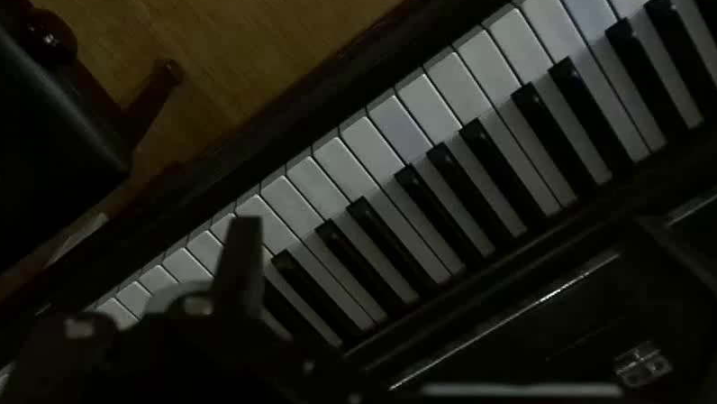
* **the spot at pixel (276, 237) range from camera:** 47.8 cm.
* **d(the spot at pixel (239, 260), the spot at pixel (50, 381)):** 4.7 cm.
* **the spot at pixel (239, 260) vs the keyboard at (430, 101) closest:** The spot at pixel (239, 260).
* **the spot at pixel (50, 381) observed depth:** 9.4 cm.
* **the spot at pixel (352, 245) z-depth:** 48.2 cm.
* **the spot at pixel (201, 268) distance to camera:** 48.5 cm.
